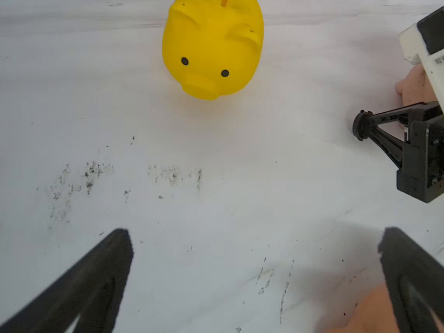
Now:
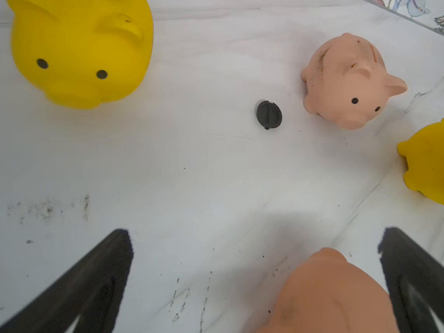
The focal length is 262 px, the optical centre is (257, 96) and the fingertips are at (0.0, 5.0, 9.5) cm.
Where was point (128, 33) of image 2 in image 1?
[250, 41]
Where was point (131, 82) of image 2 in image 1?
[243, 80]
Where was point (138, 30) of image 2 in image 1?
[258, 39]
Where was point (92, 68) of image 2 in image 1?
[219, 67]
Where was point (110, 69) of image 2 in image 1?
[231, 69]
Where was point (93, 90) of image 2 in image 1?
[216, 85]
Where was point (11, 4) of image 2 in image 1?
[170, 14]
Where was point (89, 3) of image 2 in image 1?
[222, 14]
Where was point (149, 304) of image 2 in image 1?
[240, 273]
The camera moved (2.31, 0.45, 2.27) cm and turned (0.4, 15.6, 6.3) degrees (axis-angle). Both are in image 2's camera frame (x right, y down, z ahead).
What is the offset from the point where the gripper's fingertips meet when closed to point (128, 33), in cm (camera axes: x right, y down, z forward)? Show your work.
In image 1: (250, 41)
Lens distortion: small
Corrected for the turn = (250, 41) rotated by (-0.4, -15.6, -6.3) degrees = (170, 45)
Shift in x = 170 − 128 = 42 px
Pixels from centre = 170 − 257 = -87 px
Depth = (focal length × move right − pixels from centre × move ahead) / shift = (262 × 2.31 − (-87) × 2.27) / 42 = (605.22 − (-197.49)) / 42 = 802.71 / 42 = 19.1 cm
Right of the camera ≈ -9.5 cm
Down from the camera ≈ -4.3 cm
Offset = (right, down, depth) − fingertips = (-9.5, -4.3, 19.1) − (0.0, 5.0, 9.5) = (-9.5, -9.3, 9.6) cm
Between the fingers? no
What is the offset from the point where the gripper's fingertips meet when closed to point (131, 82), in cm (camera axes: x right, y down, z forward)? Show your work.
In image 1: (243, 80)
Lens distortion: small
Corrected for the turn = (243, 80) rotated by (-0.4, -15.6, -6.3) degrees = (167, 87)
Shift in x = 167 − 131 = 36 px
Pixels from centre = 167 − 257 = -90 px
Depth = (focal length × move right − pixels from centre × move ahead) / shift = (262 × 2.31 − (-90) × 2.27) / 36 = (605.22 − (-204.3)) / 36 = 809.52 / 36 = 22.5 cm
Right of the camera = (x − centre x) × depth / focal length = (131 − 257) × 22.5 / 262 = -10.8 cm
Down from the camera = (y − centre y) × depth / focal length = (82 − 96) × 22.5 / 262 = -1.2 cm
Offset = (right, down, depth) − fingertips = (-10.8, -1.2, 22.5) − (0.0, 5.0, 9.5) = (-10.8, -6.2, 13.0) cm
Between the fingers? no
